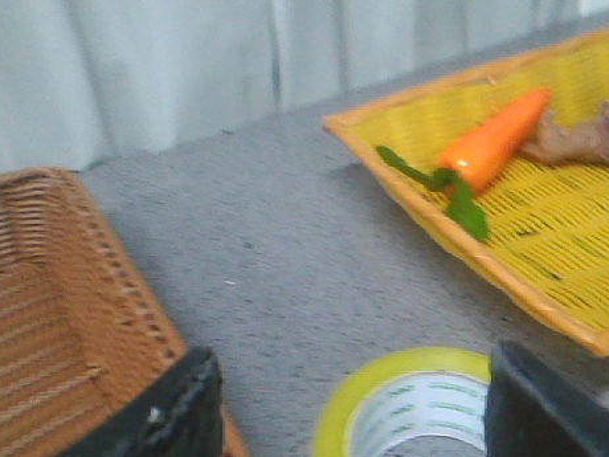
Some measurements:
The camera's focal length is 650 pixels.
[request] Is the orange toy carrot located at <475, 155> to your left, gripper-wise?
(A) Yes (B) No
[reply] B
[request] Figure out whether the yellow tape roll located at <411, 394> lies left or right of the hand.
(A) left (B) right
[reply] B
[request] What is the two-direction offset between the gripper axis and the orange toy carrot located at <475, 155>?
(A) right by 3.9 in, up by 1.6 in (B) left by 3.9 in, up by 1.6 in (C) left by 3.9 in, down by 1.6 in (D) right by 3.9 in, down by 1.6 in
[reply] D
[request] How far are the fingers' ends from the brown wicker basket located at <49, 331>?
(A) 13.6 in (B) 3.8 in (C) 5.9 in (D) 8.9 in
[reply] A
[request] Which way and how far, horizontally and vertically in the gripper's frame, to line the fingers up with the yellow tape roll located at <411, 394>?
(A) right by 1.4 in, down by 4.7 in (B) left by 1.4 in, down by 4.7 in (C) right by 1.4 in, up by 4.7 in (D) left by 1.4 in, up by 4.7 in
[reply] A
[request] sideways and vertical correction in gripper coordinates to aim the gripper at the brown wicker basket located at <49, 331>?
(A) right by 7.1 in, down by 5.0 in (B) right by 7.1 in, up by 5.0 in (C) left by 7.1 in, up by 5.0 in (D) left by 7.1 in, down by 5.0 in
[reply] D
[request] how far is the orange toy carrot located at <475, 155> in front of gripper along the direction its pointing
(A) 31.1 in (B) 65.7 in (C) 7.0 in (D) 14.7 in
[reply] D
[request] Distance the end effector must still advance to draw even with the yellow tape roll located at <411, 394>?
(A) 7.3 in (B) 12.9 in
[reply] A
